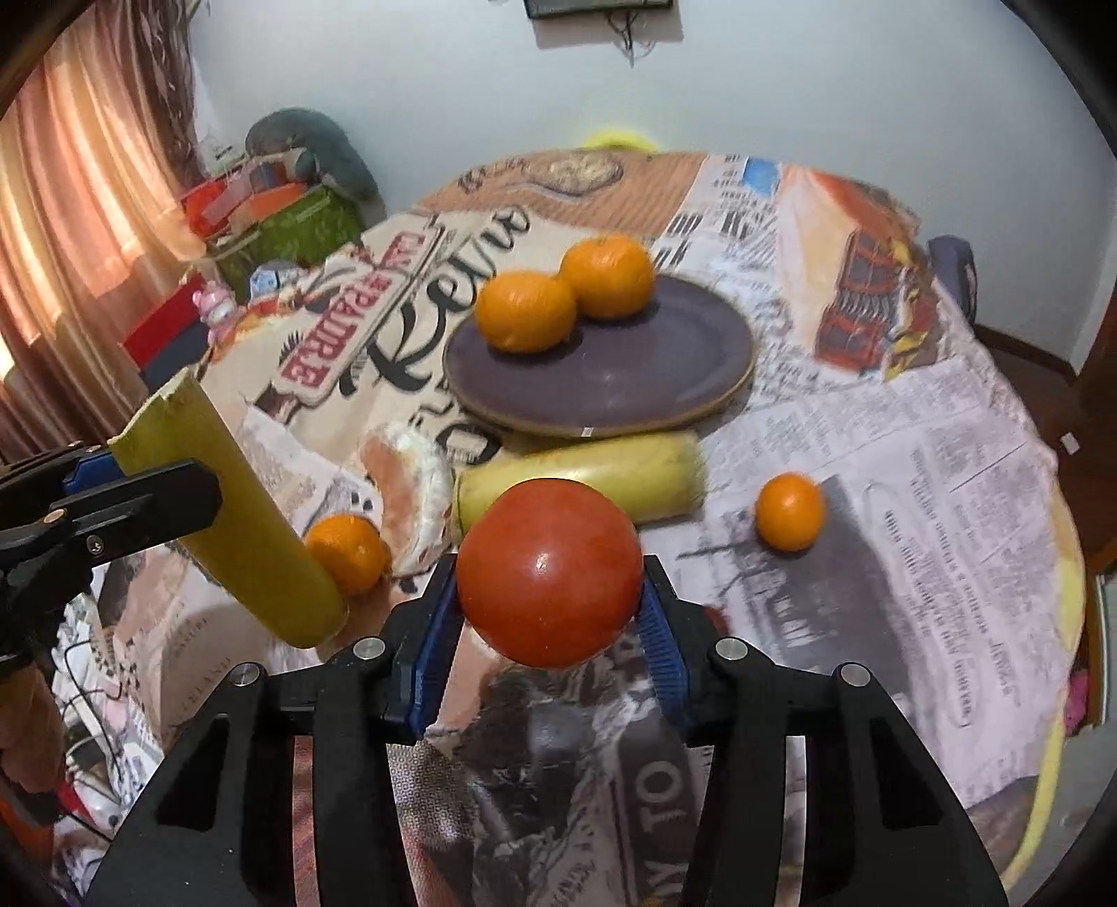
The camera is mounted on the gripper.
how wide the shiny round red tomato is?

1.7 in.

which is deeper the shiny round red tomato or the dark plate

The dark plate.

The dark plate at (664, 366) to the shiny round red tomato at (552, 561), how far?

7.4 in.

